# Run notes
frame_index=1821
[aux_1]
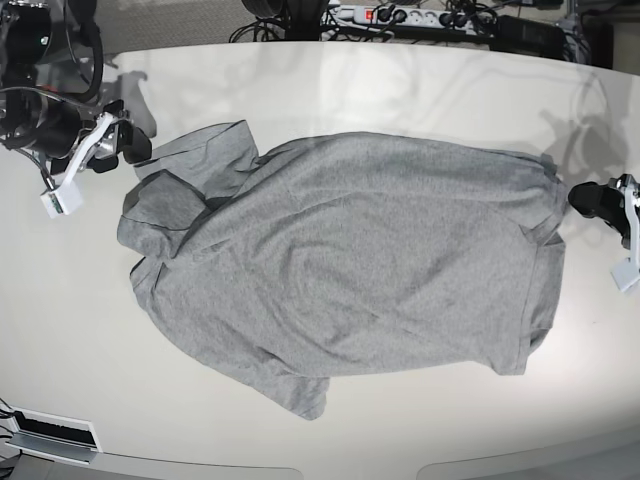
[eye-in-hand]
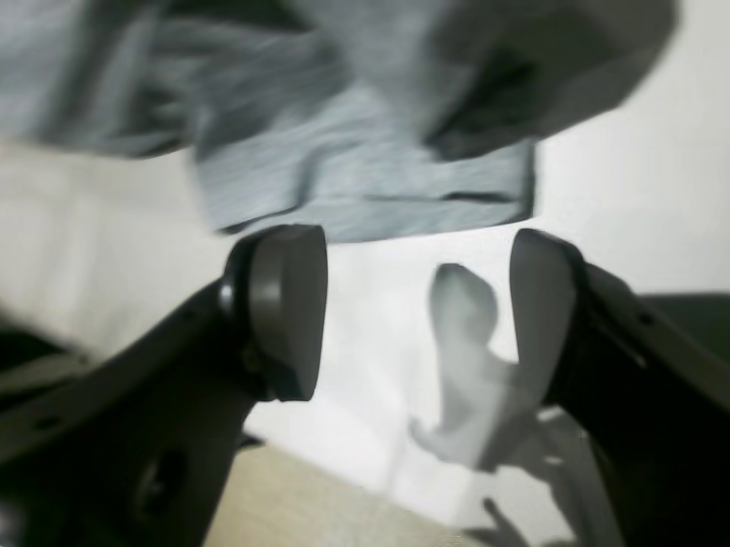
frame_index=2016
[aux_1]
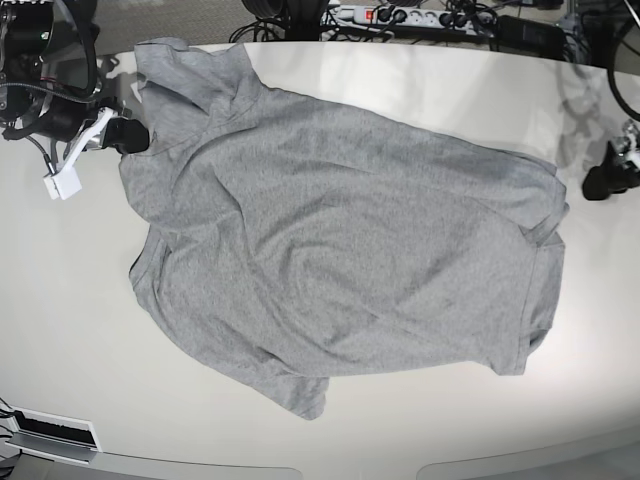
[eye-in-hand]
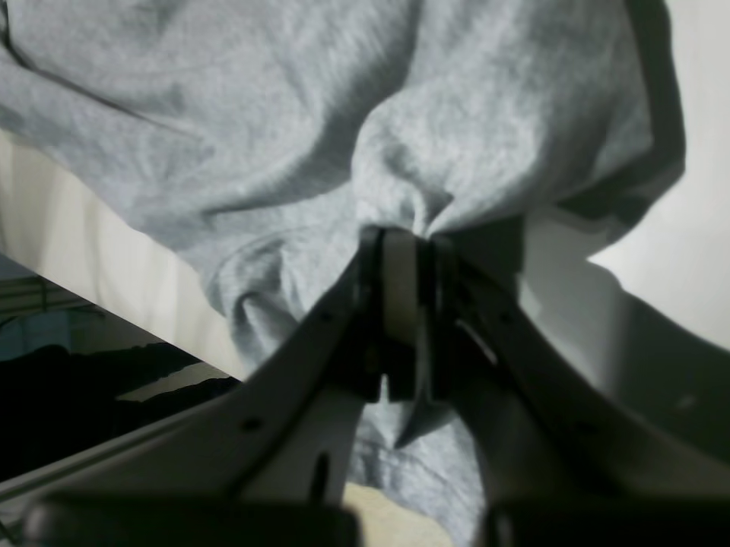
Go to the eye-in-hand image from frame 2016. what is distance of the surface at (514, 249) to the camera 13.6 cm
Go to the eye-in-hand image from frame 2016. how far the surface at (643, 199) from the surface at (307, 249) 11.4 cm
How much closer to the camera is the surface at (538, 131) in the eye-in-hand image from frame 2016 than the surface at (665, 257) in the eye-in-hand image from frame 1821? 5.7 cm
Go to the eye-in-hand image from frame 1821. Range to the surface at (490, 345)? 18.7 cm
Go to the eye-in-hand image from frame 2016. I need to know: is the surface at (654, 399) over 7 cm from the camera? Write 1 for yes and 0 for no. 1
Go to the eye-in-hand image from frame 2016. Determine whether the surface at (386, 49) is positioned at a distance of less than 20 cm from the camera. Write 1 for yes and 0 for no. 1
